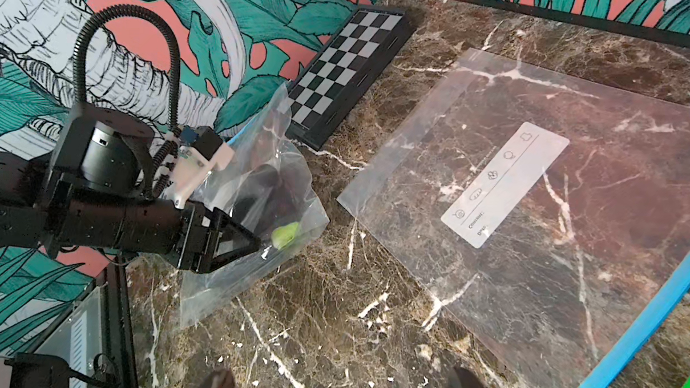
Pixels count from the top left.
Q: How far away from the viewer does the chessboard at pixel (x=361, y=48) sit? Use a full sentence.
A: In this image, the depth of the chessboard at pixel (x=361, y=48) is roughly 60.7 cm.
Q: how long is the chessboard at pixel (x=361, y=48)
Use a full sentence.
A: The physical length of the chessboard at pixel (x=361, y=48) comes to roughly 25.1 cm.
